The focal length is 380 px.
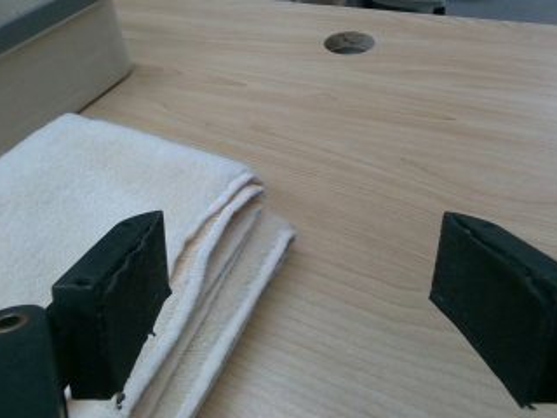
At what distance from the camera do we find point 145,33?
43.5 centimetres

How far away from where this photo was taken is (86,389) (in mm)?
66

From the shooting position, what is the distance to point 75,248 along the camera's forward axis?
16.9 centimetres

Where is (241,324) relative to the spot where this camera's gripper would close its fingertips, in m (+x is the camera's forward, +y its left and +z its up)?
(0.054, 0.022, -0.045)

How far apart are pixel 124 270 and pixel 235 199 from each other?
10.9 cm

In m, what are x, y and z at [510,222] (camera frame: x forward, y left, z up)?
(0.216, -0.131, -0.007)

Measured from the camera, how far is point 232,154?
27.5cm

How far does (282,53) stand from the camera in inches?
14.70

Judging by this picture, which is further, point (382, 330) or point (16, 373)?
point (382, 330)

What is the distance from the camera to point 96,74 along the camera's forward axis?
32.9 cm

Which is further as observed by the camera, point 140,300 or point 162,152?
point 162,152

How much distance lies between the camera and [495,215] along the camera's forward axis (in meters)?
0.22

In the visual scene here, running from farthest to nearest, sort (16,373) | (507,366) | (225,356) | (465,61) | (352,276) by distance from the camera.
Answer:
(465,61), (352,276), (225,356), (507,366), (16,373)

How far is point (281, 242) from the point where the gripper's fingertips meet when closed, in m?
0.08

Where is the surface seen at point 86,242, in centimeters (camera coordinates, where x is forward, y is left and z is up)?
(17.1, 8.9, -1.6)

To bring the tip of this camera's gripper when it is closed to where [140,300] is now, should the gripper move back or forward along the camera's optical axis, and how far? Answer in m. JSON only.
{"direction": "back", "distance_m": 0.035}

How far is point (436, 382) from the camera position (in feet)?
0.54

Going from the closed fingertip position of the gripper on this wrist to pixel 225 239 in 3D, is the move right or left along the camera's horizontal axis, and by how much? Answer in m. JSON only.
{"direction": "left", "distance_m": 0.030}

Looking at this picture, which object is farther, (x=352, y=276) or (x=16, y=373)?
(x=352, y=276)

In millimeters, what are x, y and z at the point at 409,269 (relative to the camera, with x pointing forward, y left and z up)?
(201, -69, -32)

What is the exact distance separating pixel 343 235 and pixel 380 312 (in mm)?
49

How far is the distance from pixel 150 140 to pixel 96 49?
0.18 m

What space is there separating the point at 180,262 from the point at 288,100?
19.5 centimetres

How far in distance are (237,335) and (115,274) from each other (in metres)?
0.11

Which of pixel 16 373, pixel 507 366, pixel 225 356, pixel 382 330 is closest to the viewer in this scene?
pixel 16 373

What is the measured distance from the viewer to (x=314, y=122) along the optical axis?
0.959ft

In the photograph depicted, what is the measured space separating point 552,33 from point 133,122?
38.7 cm
